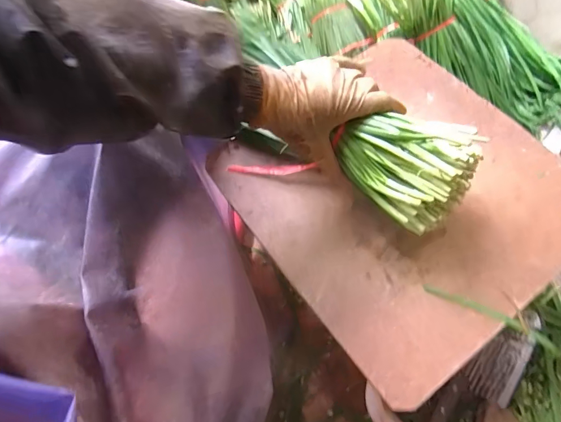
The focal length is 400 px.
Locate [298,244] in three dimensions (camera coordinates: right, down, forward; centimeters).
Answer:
(2.3, 4.2, 48.7)

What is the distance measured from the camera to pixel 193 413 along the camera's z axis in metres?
0.359

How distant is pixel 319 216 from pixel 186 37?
0.261 m

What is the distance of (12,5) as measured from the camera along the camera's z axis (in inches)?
10.32

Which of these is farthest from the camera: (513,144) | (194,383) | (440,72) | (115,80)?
(440,72)

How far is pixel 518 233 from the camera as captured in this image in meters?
0.456

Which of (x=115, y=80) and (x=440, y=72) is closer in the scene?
(x=115, y=80)

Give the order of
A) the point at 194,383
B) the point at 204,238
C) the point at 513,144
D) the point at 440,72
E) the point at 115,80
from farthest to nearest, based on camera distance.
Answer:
the point at 440,72, the point at 513,144, the point at 204,238, the point at 194,383, the point at 115,80

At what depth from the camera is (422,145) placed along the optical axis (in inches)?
14.37

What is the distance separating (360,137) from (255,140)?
201 mm

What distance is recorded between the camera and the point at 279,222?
501 millimetres

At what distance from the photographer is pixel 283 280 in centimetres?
77.5

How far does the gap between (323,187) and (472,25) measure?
56.8cm

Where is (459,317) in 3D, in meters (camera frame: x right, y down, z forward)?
(0.195, 0.116, 0.420)

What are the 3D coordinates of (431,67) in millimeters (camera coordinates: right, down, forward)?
(232, -220, 605)

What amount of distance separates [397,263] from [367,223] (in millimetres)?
62

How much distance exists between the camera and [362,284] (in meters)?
0.451

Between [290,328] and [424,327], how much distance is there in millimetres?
356

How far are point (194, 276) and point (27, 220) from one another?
0.164m

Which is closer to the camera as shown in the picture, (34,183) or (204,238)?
(34,183)

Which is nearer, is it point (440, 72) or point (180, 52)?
point (180, 52)

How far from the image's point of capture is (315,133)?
0.404m

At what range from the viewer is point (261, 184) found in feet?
1.757
